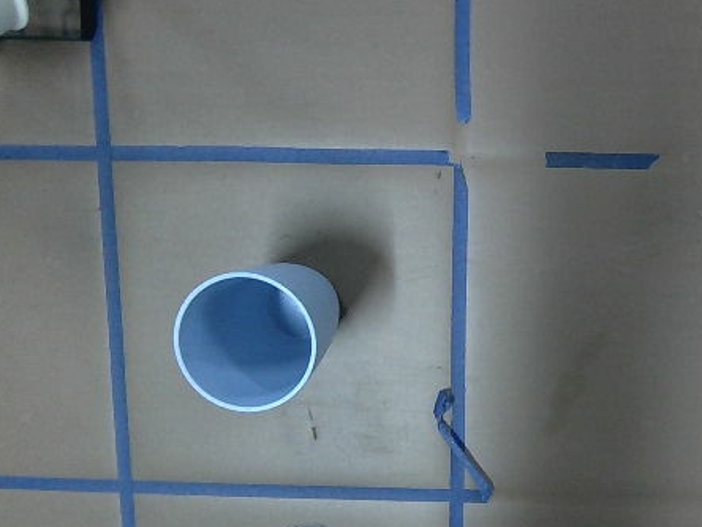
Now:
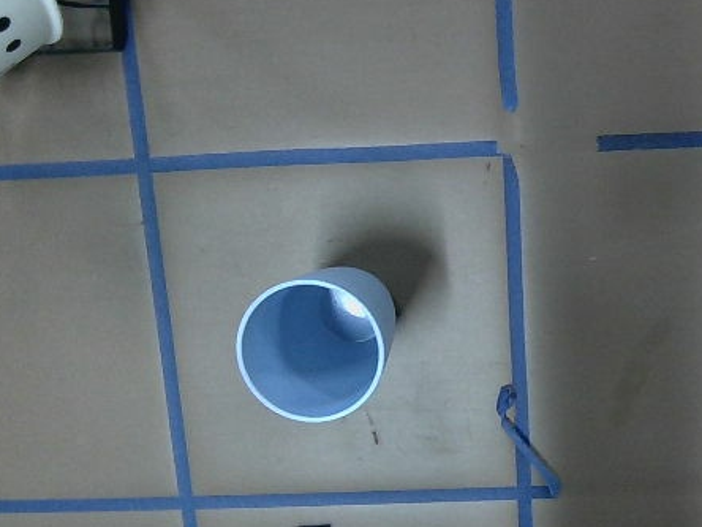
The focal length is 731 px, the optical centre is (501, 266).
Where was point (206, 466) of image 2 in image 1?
[147, 451]
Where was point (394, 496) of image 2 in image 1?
[330, 491]
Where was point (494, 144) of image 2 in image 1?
[445, 154]
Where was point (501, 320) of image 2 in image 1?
[444, 325]
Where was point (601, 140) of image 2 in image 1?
[550, 156]
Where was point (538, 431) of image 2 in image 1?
[473, 435]
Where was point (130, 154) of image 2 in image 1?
[92, 141]
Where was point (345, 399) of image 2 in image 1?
[279, 391]
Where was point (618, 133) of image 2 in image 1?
[567, 151]
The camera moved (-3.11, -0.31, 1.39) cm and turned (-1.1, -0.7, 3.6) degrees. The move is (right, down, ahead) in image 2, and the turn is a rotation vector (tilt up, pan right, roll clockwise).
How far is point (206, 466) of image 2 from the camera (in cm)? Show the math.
In image 1: (147, 451)
Lens distortion: small
With the camera's turn undone = (147, 451) rotated by (1.1, 0.7, -3.6) degrees = (171, 456)
Parallax in x = 171 - 206 = -35 px
Pixels from centre = 171 - 501 = -330 px
Depth = (focal length * move right - pixels from centre * move ahead) / parallax = (731 * (-3.11) - (-330) * 1.39) / (-35) = (-2273.41 - (-458.7)) / (-35) = -1814.71 / (-35) = 51.8 cm
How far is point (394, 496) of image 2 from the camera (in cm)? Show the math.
In image 1: (330, 491)
Lens distortion: small
With the camera's turn undone = (330, 491) rotated by (1.1, 0.7, -3.6) degrees = (354, 485)
Parallax in x = 354 - 394 = -40 px
Pixels from centre = 354 - 501 = -147 px
Depth = (focal length * move right - pixels from centre * move ahead) / parallax = (731 * (-3.11) - (-147) * 1.39) / (-40) = (-2273.41 - (-204.33)) / (-40) = -2069.08 / (-40) = 51.7 cm
